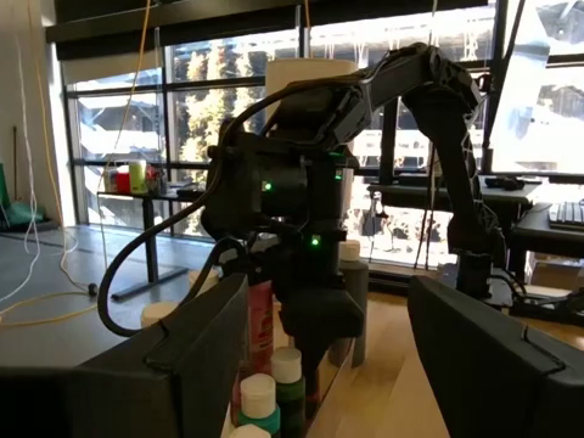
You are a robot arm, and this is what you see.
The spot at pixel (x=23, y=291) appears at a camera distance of 2.92 m.
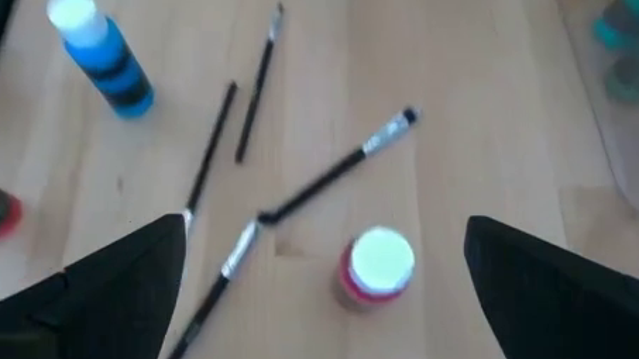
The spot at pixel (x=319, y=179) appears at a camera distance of 0.31 m.
